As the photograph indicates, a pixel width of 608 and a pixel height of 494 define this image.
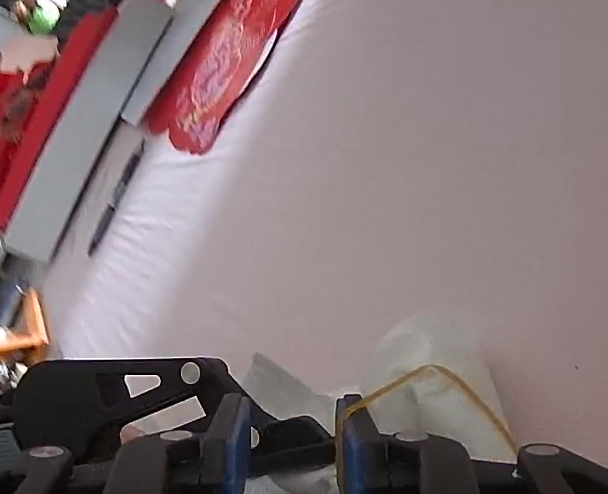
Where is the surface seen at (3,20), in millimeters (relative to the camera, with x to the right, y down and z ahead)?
(-2784, -2141, 4837)

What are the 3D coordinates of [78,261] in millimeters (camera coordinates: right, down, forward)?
(-269, 17, 684)

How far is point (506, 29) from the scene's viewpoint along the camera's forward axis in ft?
0.817

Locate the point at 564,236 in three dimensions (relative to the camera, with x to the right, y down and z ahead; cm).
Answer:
(8.5, -0.4, 18.3)

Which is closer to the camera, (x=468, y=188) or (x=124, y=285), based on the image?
(x=468, y=188)

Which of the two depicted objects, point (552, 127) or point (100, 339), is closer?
point (552, 127)

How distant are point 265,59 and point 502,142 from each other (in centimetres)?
28.8

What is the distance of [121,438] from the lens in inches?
7.90

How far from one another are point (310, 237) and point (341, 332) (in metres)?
0.067

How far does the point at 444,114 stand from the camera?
0.855 ft

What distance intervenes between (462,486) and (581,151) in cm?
14.9

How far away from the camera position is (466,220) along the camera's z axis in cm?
22.3

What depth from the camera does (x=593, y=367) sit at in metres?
0.156

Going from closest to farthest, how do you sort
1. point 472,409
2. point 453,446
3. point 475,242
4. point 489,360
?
point 453,446 < point 472,409 < point 489,360 < point 475,242

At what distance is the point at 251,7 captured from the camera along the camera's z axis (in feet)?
1.795

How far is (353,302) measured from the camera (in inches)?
10.06

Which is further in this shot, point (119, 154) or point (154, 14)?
point (154, 14)

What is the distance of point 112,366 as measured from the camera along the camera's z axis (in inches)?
7.87

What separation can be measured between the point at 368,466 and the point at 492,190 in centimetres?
14.6

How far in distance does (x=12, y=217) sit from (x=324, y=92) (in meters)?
0.594

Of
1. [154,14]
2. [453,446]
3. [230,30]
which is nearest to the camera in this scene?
[453,446]

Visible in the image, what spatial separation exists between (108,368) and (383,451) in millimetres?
129

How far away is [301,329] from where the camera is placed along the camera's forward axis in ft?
0.909
